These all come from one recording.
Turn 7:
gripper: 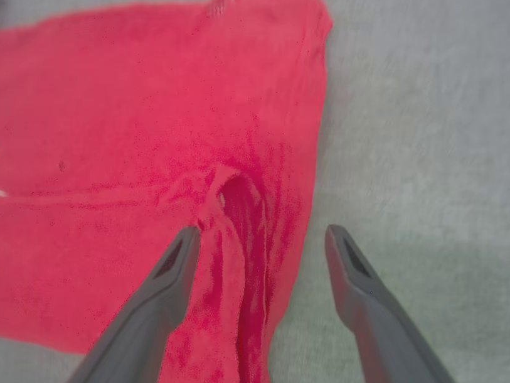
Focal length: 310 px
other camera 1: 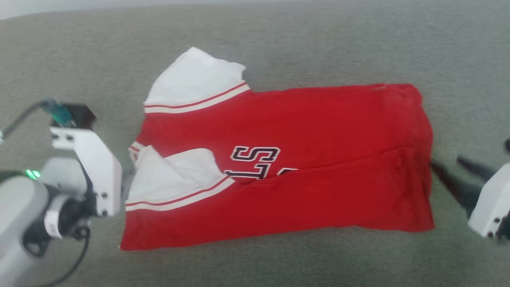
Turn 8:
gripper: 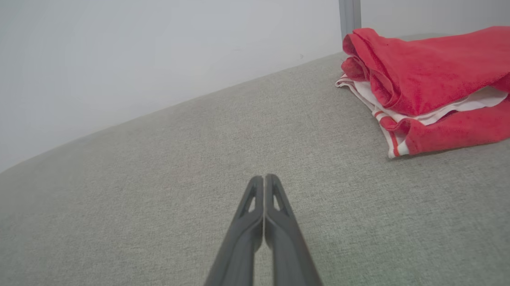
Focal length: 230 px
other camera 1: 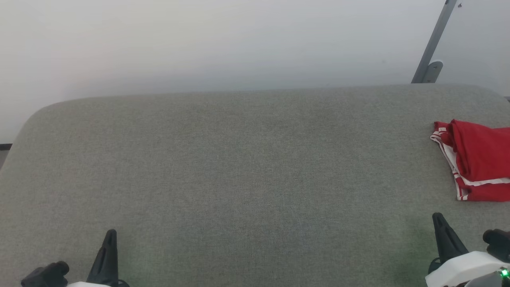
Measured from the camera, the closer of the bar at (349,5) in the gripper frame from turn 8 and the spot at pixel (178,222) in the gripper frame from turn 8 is the spot at pixel (178,222) in the gripper frame from turn 8.
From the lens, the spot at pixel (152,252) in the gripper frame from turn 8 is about 7.7 in away.
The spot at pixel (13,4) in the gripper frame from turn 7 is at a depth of 11.1 in.
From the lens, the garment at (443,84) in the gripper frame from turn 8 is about 7.5 in away.
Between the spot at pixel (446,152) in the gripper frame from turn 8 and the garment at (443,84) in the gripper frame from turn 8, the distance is 2.5 in.
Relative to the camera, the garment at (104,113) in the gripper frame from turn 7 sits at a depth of 7.9 in.
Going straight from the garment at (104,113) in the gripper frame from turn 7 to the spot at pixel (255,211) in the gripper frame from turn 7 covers 4.9 in.
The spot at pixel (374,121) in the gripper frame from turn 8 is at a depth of 9.0 in.
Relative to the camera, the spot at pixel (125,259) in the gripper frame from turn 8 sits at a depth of 7.8 in.
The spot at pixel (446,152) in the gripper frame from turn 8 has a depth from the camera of 7.0 in.
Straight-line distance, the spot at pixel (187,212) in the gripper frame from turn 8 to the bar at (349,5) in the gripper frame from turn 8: 23.3 in.
